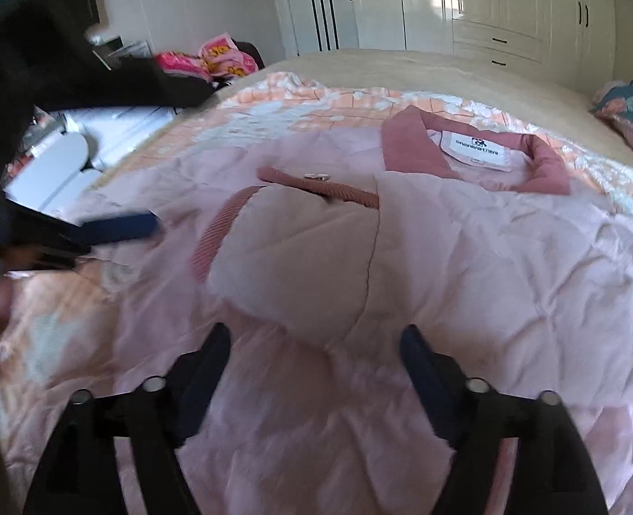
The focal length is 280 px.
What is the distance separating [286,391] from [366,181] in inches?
4.95

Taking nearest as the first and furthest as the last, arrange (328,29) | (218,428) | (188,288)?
(218,428)
(188,288)
(328,29)

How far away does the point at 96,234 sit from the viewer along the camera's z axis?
12.4 centimetres

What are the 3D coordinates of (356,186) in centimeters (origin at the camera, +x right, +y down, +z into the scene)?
(2.3, -4.1, 15.6)

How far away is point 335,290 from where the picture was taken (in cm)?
13.2

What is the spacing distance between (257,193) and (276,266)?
0.178 ft

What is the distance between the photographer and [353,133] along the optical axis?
30.3cm

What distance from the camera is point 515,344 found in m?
0.097

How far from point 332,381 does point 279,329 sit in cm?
4.4

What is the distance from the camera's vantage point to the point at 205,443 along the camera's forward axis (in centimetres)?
11.1

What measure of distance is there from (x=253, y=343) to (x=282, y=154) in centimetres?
21.3

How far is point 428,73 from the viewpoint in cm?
67.5

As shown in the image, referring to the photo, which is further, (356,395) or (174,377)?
(356,395)

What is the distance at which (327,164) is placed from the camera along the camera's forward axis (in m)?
0.268

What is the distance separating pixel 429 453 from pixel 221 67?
215.8 centimetres

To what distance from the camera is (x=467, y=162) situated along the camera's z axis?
0.263 metres

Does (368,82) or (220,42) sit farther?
(220,42)

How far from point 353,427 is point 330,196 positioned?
0.406 feet

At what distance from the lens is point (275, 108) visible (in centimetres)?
48.8

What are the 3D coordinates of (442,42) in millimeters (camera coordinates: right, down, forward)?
(1011, -1726, 1575)

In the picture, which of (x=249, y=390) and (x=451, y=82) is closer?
(x=249, y=390)

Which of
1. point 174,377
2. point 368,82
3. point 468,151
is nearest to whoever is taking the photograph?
point 174,377

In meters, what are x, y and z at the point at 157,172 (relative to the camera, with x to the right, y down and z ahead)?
(-0.203, -0.109, 0.303)
